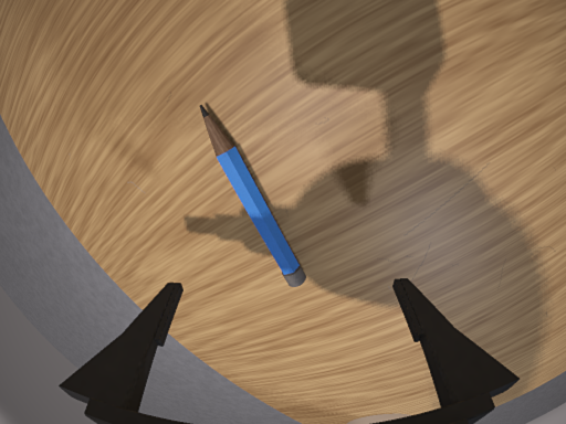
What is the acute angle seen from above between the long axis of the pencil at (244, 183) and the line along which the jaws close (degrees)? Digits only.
65
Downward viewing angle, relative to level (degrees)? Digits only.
60
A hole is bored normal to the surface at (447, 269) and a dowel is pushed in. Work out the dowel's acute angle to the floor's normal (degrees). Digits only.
0
